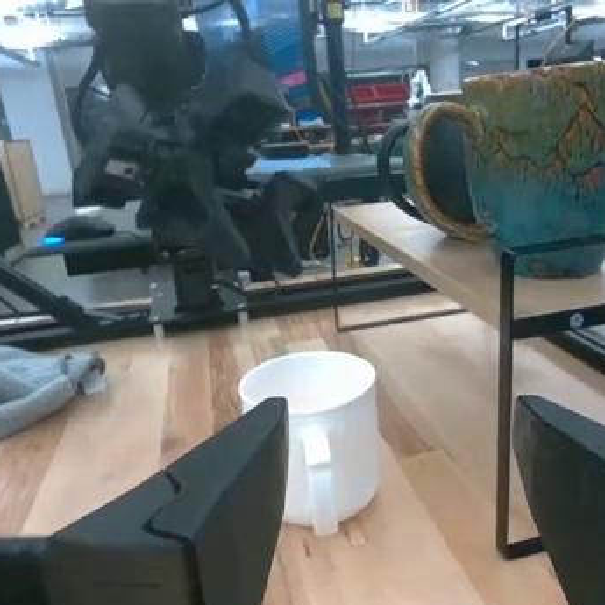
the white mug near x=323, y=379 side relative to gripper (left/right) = left
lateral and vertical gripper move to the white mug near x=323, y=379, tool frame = 0.028 m left, 0.124 m down
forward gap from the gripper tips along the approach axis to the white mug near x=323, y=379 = 0.260 m
